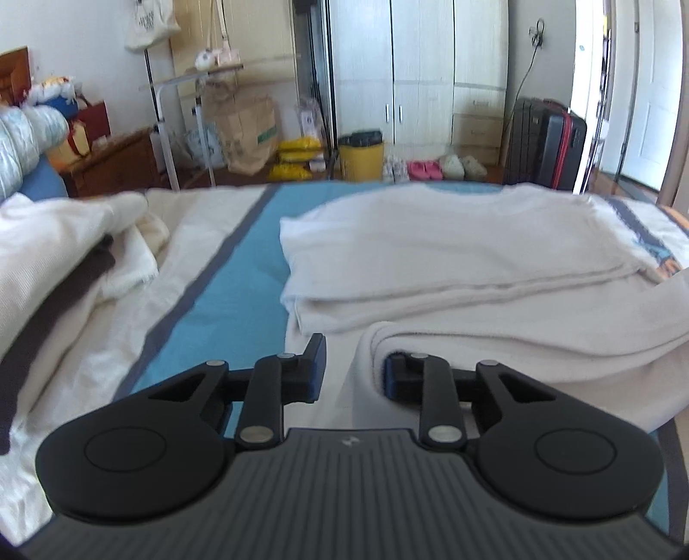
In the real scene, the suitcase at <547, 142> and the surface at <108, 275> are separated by fifty-two inches, point to point.
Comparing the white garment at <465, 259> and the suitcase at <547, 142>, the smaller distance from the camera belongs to the white garment.
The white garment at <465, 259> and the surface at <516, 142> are forty-seven inches apart.
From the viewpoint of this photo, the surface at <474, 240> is fifteen inches away.
